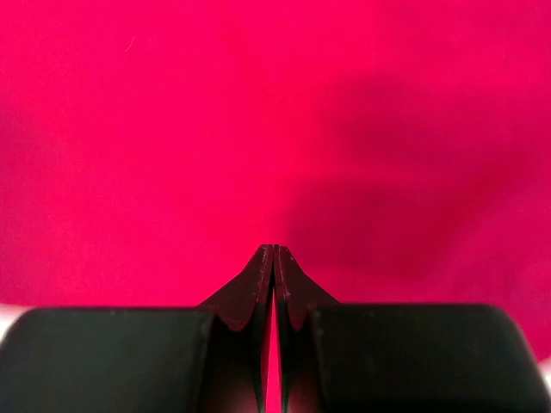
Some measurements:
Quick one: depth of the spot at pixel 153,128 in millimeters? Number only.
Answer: 170
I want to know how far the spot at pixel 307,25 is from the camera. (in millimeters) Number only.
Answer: 153
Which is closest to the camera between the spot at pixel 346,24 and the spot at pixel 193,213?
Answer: spot at pixel 346,24
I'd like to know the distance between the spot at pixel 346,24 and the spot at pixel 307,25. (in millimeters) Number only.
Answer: 17
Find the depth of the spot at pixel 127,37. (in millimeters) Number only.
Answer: 159
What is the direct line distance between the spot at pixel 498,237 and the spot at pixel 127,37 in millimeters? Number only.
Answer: 208
